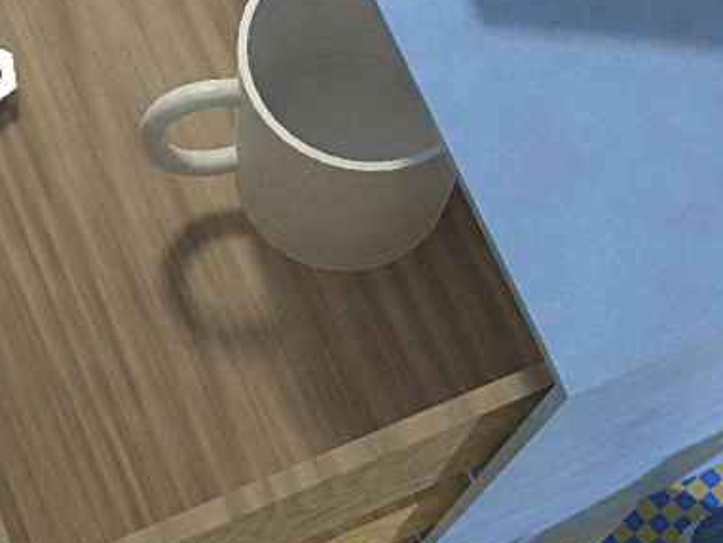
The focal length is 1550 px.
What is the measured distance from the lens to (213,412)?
1.981ft

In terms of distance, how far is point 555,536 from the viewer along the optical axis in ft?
3.528

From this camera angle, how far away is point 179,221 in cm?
62.8

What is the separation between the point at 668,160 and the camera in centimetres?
48.5

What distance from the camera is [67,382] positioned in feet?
1.976

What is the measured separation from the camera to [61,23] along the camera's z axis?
0.651 metres

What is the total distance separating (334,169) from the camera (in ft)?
1.738
